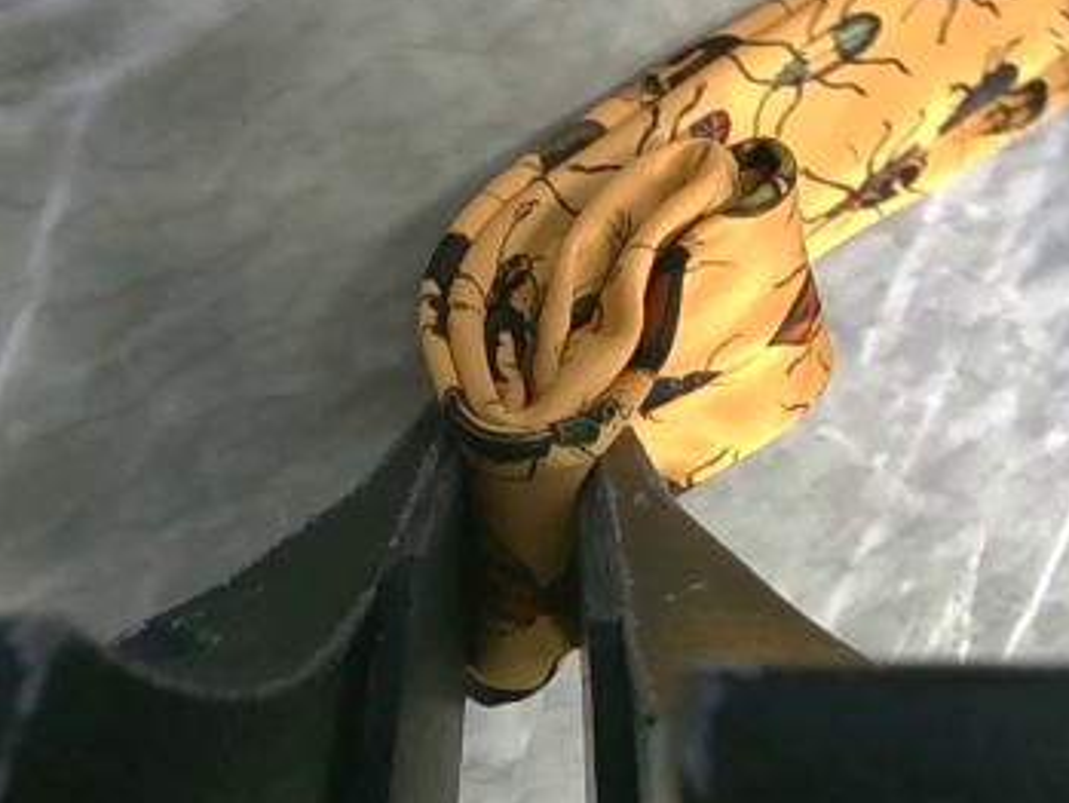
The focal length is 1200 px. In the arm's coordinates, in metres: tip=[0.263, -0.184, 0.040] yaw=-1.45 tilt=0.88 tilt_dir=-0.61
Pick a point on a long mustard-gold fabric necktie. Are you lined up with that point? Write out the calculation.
Long mustard-gold fabric necktie: at (623, 286)
Where the gripper would land if lowered vertically: (408, 358)
Offset right in the image ≈ 0.006 m
Offset up in the image ≈ 0.019 m
Image right, in the arm's axes = (cos(yaw), sin(yaw)) = (cos(-1.45), sin(-1.45)) = (0.121, -0.993)
Image up, in the arm's axes = (-sin(yaw), cos(yaw)) = (0.993, 0.121)
Move = offset right * image right + offset up * image up = 0.006 * (0.121, -0.993) + 0.019 * (0.993, 0.121) = (0.020, -0.004) m
Target = tip + move = (0.263, -0.184) + (0.020, -0.004) = (0.283, -0.188) m
Length of the move = sqrt(0.020^2 + (-0.004)^2) = 0.02040 m
Lined up (within 0.02 m)? 0.02040 >= 0.02, so no
